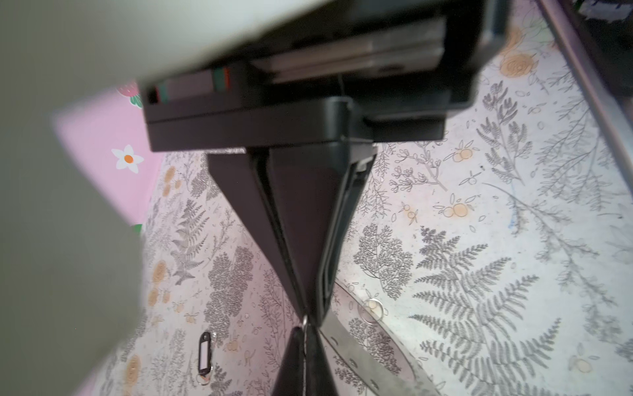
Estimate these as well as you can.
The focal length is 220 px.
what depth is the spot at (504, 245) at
I'd say 19.2 centimeters.
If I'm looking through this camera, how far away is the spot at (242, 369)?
It's roughly 27.1 centimeters from the lens.
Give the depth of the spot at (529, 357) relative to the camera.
The camera is 16.4 centimeters from the spot at (529, 357).
